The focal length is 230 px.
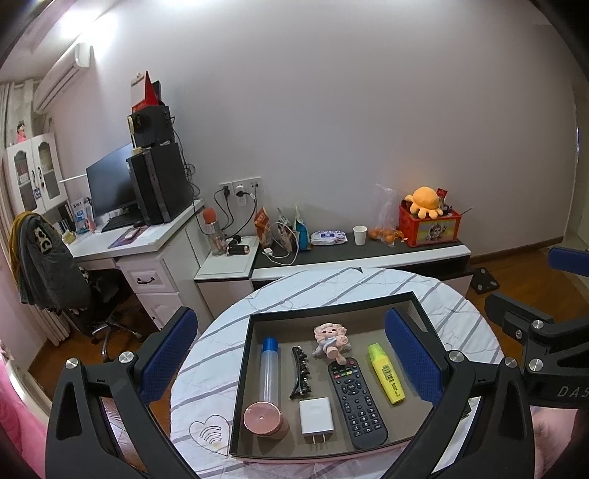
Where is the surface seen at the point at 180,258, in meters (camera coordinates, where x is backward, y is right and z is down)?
(-0.972, -0.508, 0.076)

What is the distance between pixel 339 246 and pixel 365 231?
0.160m

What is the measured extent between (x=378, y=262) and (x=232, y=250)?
0.744 meters

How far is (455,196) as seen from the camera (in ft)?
3.725

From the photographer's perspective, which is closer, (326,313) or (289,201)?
(326,313)

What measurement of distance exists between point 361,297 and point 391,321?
34.7cm

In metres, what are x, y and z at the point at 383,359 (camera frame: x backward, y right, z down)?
(-0.278, 0.137, 0.170)

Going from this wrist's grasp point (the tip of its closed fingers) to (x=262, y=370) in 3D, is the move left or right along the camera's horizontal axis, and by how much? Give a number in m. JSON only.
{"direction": "left", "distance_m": 0.039}

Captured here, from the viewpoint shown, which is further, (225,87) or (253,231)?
(253,231)

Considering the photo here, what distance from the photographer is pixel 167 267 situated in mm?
866

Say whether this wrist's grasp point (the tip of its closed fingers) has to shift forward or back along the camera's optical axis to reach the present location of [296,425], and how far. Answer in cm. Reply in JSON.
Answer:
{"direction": "forward", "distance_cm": 9.7}

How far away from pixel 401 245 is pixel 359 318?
0.889 meters

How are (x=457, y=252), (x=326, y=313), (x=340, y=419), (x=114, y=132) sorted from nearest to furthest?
(x=340, y=419) < (x=326, y=313) < (x=457, y=252) < (x=114, y=132)

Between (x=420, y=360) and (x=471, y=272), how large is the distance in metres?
1.333

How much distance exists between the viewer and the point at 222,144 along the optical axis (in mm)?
1109

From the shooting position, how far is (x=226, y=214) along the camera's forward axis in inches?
50.66

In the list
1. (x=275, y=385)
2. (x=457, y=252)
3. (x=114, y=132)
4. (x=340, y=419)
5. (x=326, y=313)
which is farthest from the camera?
(x=114, y=132)

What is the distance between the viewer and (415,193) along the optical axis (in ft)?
3.425

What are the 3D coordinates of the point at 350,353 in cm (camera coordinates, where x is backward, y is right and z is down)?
(-31.8, 9.7, 17.5)

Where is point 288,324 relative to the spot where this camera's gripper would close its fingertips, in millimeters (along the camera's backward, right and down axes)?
(-229, 0, 100)

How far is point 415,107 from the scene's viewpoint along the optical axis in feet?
3.060

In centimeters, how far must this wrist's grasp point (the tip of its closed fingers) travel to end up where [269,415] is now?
18.1

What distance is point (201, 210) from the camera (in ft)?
4.021

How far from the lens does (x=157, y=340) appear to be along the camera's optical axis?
0.076 meters

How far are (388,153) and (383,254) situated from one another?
0.543 metres

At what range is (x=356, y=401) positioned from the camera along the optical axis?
0.232 meters
